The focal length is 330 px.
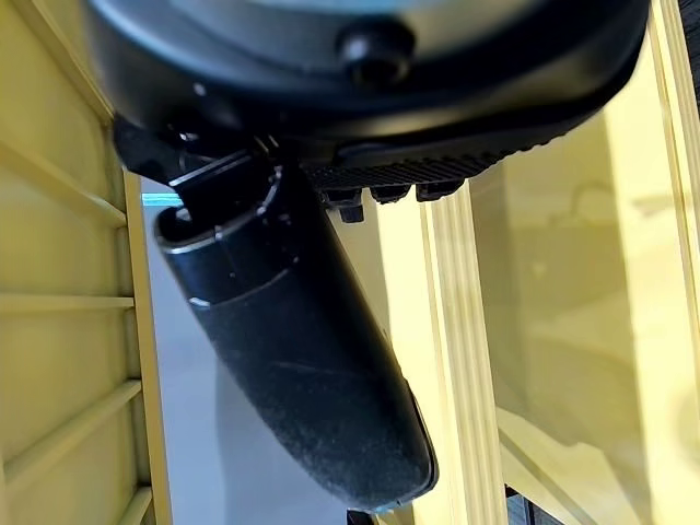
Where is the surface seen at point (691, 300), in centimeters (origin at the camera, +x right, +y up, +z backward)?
(41.4, -3.3, -39.3)

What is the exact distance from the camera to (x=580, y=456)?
0.538 metres

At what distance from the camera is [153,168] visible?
0.057m

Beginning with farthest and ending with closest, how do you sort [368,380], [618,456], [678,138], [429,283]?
[618,456]
[678,138]
[429,283]
[368,380]

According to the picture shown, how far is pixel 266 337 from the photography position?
63 millimetres

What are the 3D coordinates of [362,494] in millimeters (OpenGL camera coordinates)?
(3, -57, -84)

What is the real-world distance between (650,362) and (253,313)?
0.576 metres

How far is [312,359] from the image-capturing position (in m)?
0.064

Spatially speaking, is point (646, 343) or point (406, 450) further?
point (646, 343)

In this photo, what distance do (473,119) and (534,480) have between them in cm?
78.7

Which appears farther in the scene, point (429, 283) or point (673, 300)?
point (673, 300)

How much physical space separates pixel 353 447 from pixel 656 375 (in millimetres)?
549

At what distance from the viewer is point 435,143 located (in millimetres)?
61

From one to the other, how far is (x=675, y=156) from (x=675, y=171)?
0.017m

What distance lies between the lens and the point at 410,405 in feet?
0.264

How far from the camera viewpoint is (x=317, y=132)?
5.4 cm

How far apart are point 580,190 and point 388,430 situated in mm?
563

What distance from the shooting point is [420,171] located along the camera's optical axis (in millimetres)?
78

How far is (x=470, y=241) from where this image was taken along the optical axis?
30.4 cm

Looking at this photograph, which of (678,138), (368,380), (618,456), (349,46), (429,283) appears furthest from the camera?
(618,456)

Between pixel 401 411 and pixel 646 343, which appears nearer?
pixel 401 411

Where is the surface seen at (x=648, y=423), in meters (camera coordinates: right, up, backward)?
(0.409, -0.207, -0.446)

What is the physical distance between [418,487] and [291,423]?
4.0 cm
